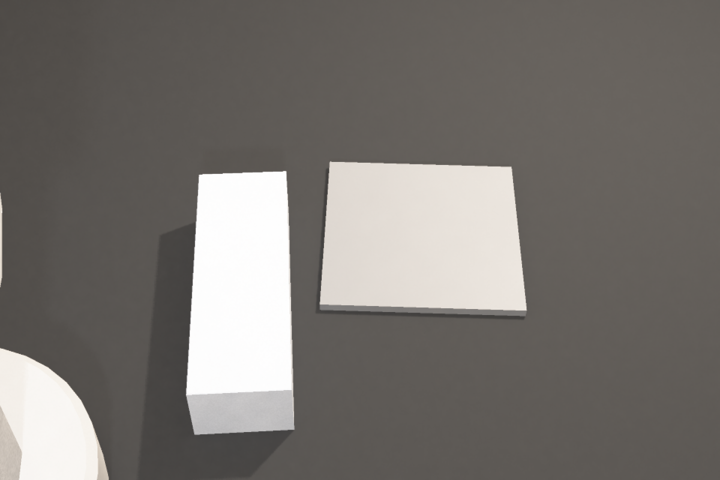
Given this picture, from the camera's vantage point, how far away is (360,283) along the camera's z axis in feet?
1.661

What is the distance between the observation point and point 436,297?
0.501 metres

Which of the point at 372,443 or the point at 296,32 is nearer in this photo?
the point at 372,443

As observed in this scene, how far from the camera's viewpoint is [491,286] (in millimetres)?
506

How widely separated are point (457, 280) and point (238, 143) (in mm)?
161

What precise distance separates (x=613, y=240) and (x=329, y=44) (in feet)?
0.753

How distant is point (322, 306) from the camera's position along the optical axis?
0.498 m

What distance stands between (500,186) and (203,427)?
216 mm

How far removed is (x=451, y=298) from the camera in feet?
1.643

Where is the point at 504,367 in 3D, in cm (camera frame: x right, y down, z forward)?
(6.9, 6.1, 47.9)

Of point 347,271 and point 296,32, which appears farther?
point 296,32

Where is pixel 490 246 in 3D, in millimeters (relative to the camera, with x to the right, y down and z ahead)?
(69, 3, 525)

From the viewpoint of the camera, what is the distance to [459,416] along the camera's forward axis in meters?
0.460

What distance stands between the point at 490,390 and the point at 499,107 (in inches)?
8.09

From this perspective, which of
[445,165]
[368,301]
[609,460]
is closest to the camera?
[609,460]

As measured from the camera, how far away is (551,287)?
51.2 centimetres

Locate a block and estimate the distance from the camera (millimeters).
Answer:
(241, 306), 459 millimeters

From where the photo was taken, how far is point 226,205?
50.2 cm
